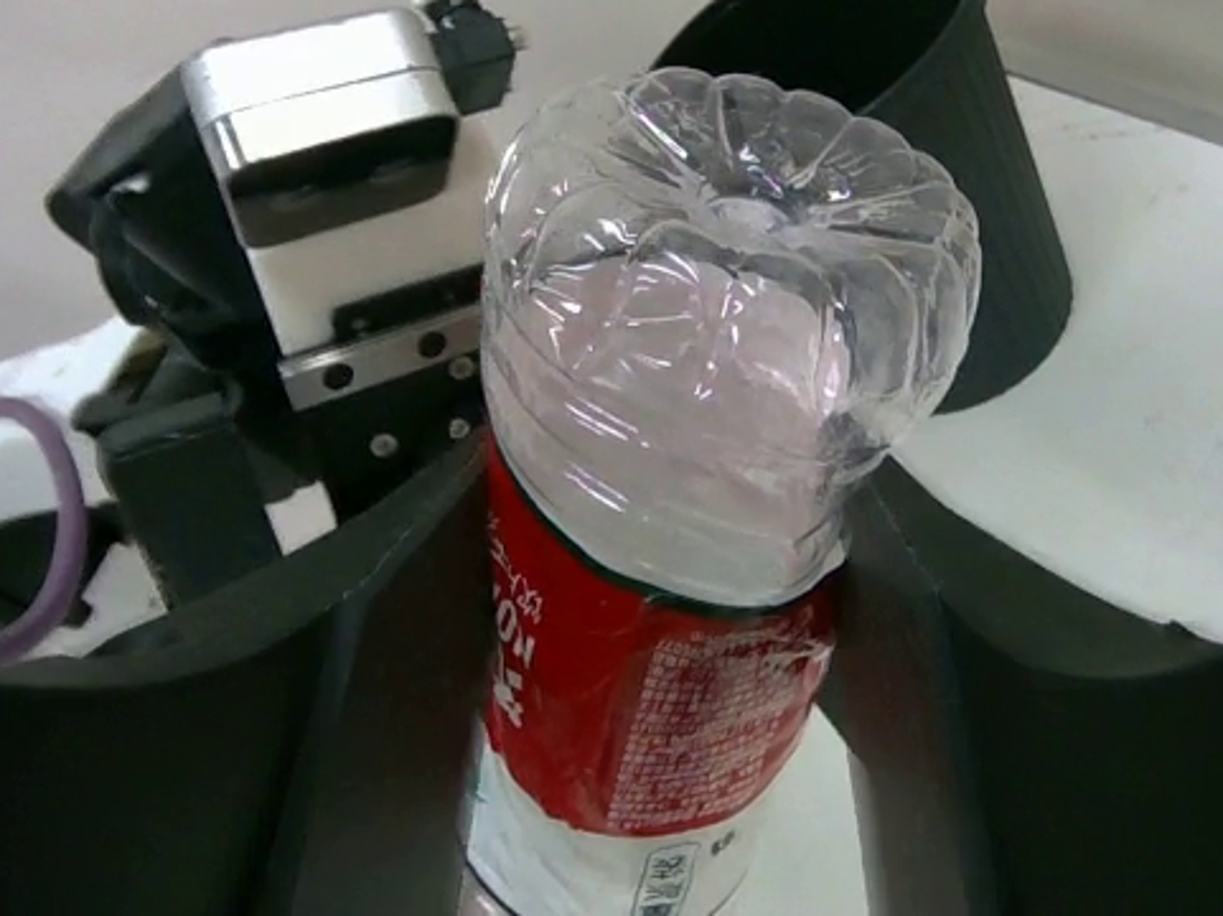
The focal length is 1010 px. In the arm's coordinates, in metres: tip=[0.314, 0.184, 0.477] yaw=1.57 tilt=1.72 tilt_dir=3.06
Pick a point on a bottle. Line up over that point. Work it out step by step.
Bottle: pixel (731, 268)
Spot straight below the gripper: (669, 442)
Error right in the picture: about 0.026 m
Error up in the picture: about -0.006 m (as if seen from straight overhead; perspective puts the point's pixel above the landing spot)
Picture right, in the arm's axes = (cos(yaw), sin(yaw)) = (cos(1.57), sin(1.57)) = (0.001, 1.000)
Picture up, in the arm's axes = (-sin(yaw), cos(yaw)) = (-1.000, 0.001)
Move = error right * picture right + error up * picture up = 0.026 * (0.001, 1.000) + (-0.006) * (-1.000, 0.001) = (0.006, 0.026) m
New position = tip + move = (0.314, 0.184) + (0.006, 0.026) = (0.320, 0.210) m
Length of the move = sqrt(0.006^2 + 0.026^2) = 0.027 m
Lined up to begin with (within 0.02 m)? 0.027 >= 0.02, so no
